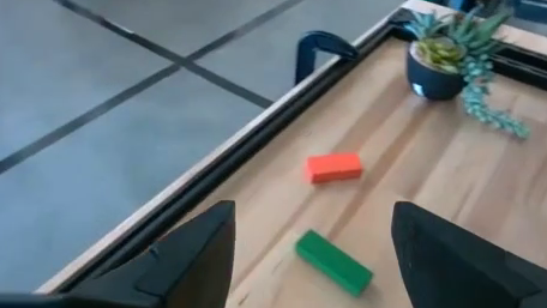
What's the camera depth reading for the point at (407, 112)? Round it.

approx. 54 cm

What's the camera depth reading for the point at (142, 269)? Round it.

approx. 7 cm

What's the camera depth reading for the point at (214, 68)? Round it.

approx. 219 cm

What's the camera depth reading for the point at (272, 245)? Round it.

approx. 39 cm

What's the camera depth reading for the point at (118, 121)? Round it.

approx. 185 cm

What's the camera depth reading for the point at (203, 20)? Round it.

approx. 261 cm

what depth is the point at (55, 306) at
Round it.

approx. 4 cm

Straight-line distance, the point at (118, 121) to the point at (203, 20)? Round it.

approx. 110 cm

